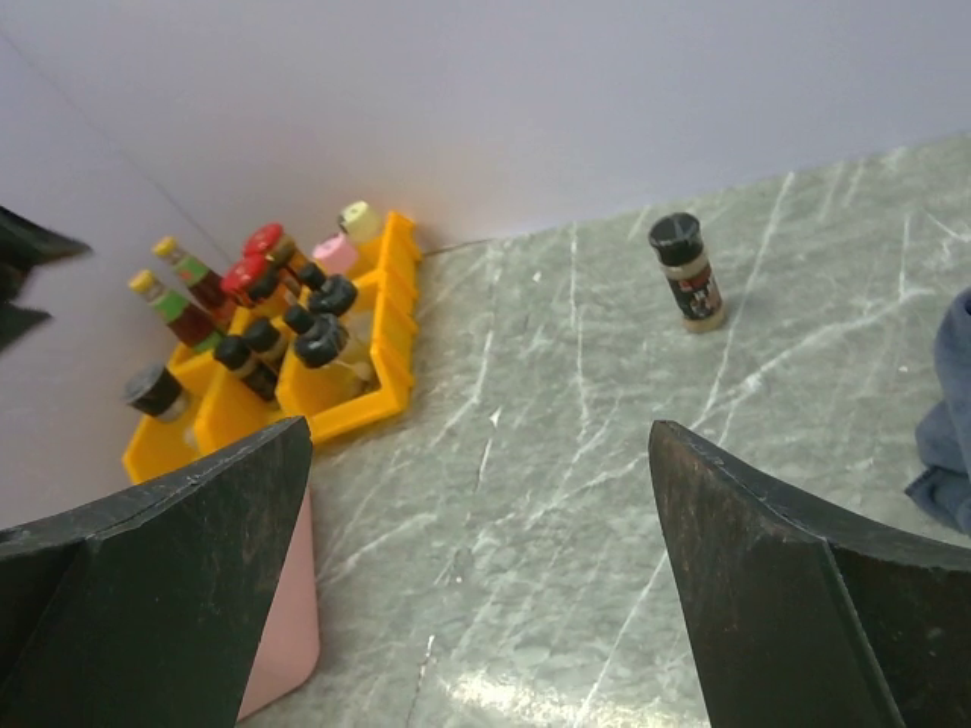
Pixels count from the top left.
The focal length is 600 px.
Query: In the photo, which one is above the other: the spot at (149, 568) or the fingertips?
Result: The fingertips.
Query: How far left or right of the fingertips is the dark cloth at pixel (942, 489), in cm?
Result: 27.4 cm to the right.
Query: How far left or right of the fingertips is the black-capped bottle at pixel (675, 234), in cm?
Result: 14.3 cm to the right.
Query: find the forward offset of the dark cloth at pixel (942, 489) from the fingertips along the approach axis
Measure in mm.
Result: Approximately 90 mm.
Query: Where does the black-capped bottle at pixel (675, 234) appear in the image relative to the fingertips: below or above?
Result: Above.
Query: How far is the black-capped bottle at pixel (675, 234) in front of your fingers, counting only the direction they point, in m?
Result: Approximately 0.297 m.
